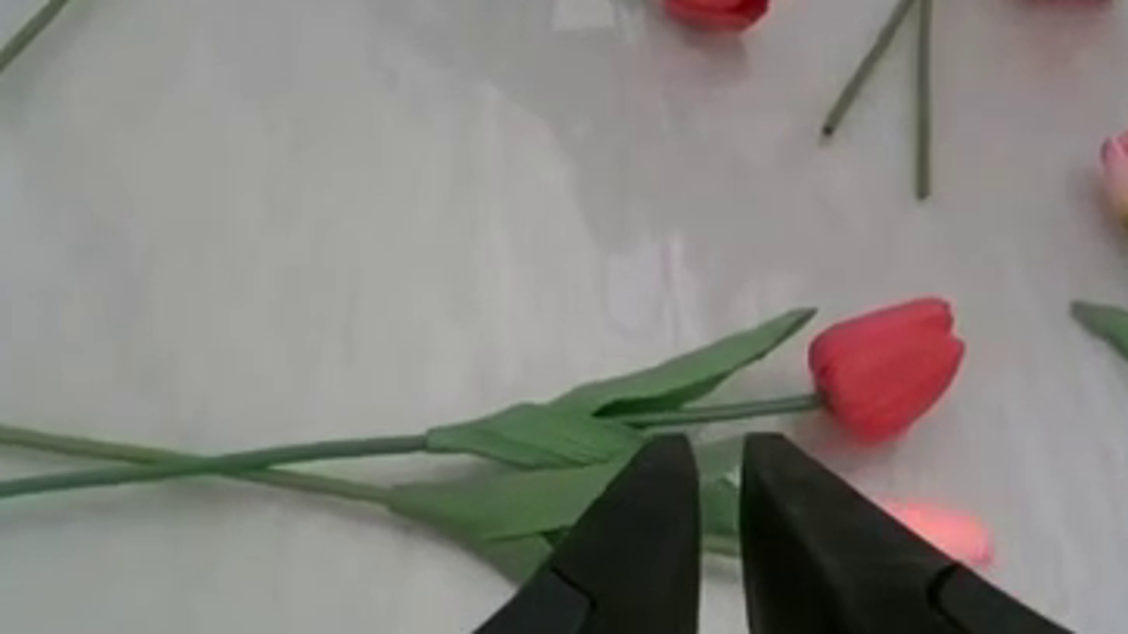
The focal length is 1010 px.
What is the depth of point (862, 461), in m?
0.299
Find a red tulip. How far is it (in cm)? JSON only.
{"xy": [890, 352], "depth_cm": 28.4}
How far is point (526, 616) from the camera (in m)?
0.067
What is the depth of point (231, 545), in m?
0.261
